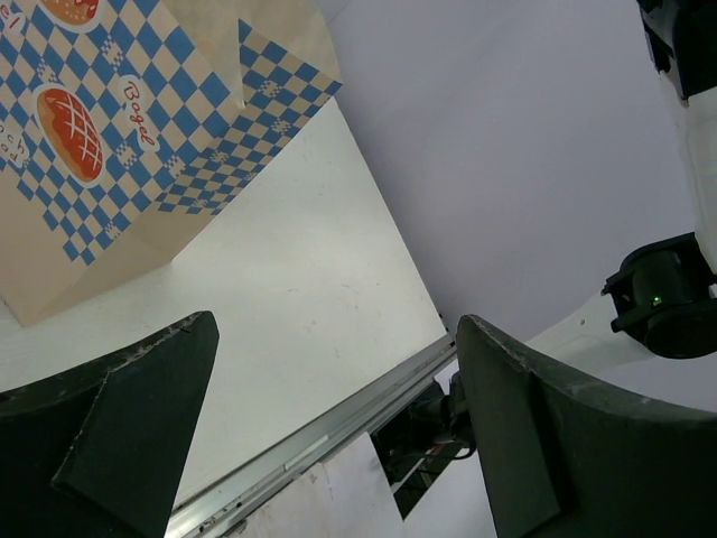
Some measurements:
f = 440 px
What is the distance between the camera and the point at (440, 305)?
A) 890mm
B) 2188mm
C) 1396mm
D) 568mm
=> A) 890mm
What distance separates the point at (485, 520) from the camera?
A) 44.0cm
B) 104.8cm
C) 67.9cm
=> C) 67.9cm
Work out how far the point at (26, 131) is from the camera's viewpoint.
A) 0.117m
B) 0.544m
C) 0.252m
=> C) 0.252m
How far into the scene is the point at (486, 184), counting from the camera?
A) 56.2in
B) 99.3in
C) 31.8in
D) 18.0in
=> C) 31.8in
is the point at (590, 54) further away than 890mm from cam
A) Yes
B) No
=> B) No
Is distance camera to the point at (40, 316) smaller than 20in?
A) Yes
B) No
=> A) Yes
